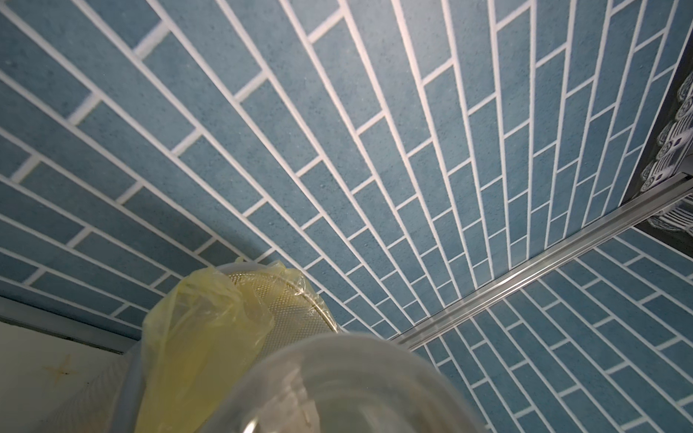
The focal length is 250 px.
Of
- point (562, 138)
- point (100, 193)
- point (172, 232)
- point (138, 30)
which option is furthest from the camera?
point (562, 138)

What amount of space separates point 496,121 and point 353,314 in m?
0.388

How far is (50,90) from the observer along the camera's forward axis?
0.655 feet

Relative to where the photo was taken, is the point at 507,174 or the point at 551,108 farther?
the point at 507,174

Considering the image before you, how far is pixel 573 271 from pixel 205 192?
0.715 meters

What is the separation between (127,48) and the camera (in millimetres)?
201

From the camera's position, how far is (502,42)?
279 mm

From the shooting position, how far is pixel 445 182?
1.205ft

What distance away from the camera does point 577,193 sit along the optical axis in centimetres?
47.4

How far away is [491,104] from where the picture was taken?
0.317 meters

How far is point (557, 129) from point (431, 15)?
25.9 centimetres

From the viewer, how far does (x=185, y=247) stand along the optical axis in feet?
1.017

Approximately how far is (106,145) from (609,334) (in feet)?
2.584

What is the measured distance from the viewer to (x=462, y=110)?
31.1 centimetres

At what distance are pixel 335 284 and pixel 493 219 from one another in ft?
0.978

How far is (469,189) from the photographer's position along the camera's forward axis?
386mm

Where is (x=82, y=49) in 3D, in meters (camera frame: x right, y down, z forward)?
(-0.199, -0.118, 0.193)

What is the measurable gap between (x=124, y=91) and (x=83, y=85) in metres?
0.026

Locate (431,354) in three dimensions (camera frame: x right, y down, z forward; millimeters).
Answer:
(198, 302, 567)

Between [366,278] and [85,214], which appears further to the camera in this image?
[366,278]

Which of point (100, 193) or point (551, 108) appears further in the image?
point (551, 108)

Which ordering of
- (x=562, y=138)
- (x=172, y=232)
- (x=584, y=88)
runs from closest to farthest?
(x=172, y=232)
(x=584, y=88)
(x=562, y=138)

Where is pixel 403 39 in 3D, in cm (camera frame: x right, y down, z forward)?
(5.4, -15.8, 25.2)
